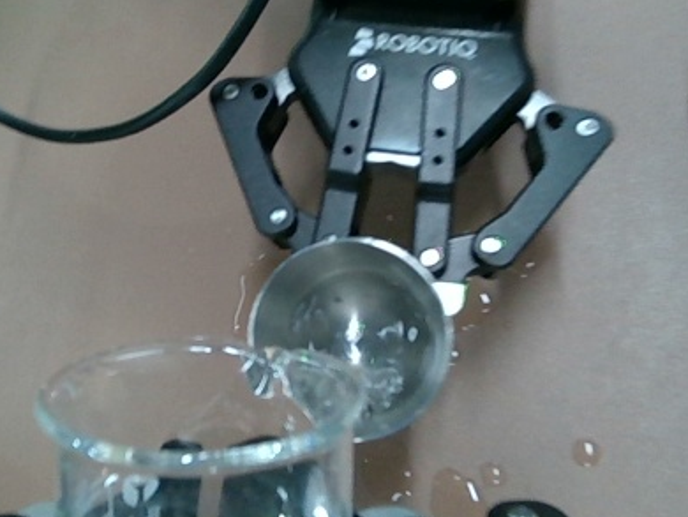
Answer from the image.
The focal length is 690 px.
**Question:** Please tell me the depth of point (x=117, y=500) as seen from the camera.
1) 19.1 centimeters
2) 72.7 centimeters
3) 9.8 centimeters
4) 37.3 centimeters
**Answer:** 3)

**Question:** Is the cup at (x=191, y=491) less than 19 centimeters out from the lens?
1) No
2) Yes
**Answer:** 2)

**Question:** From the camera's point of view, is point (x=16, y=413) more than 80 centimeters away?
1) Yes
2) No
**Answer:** 2)

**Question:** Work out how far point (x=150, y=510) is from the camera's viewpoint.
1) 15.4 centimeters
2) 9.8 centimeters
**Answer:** 2)

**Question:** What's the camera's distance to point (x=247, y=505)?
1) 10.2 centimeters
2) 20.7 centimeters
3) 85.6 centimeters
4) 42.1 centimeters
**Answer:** 1)

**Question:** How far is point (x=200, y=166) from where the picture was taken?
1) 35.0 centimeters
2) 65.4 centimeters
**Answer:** 1)

